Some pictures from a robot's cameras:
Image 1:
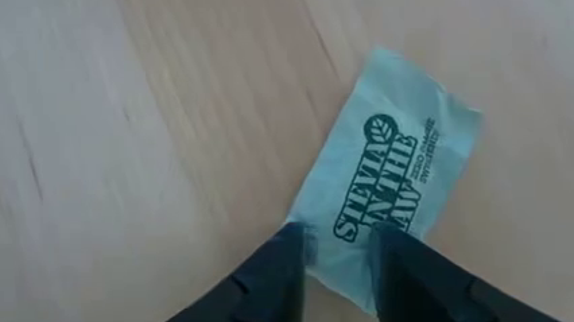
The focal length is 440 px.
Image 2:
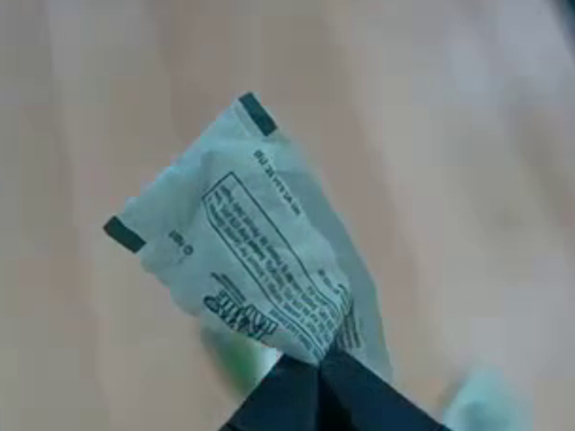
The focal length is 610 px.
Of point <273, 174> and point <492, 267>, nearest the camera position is point <273, 174>.
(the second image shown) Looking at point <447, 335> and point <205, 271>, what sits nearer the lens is point <205, 271>.
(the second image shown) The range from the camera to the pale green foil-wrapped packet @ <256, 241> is 101 mm.
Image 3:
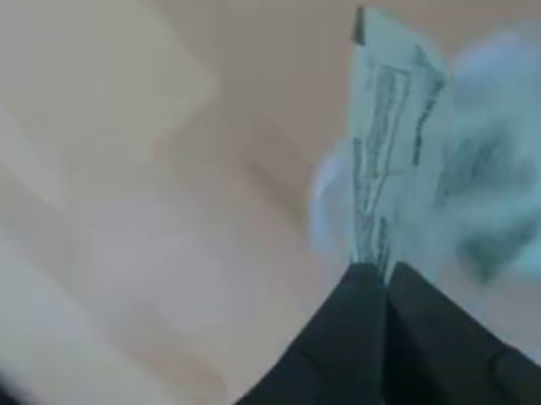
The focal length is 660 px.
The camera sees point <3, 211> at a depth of 277 mm.
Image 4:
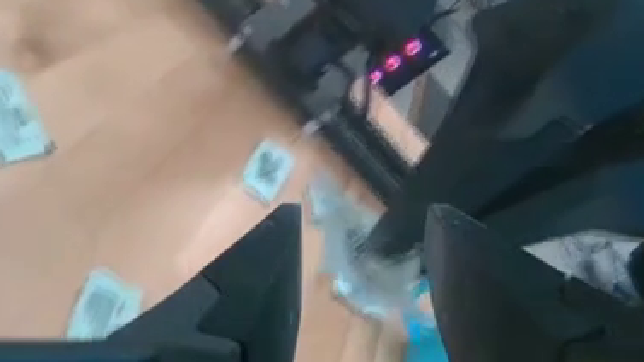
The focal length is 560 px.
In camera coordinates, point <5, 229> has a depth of 280 mm.
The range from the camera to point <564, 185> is 138 mm.
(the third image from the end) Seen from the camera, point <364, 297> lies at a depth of 110 mm.
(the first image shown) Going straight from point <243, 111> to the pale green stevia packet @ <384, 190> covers 38 mm.
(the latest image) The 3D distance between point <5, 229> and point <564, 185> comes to 264 mm.
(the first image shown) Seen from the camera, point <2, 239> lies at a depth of 106 mm.
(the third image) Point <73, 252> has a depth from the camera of 275 mm.
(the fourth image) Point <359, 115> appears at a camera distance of 597 mm.
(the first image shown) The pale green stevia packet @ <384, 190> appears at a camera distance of 99 mm.
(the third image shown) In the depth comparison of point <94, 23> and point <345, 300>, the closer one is point <345, 300>.
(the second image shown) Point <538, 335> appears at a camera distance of 280 mm.
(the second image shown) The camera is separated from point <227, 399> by 207 mm.
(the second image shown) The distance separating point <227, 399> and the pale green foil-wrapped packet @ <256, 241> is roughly 123 mm.
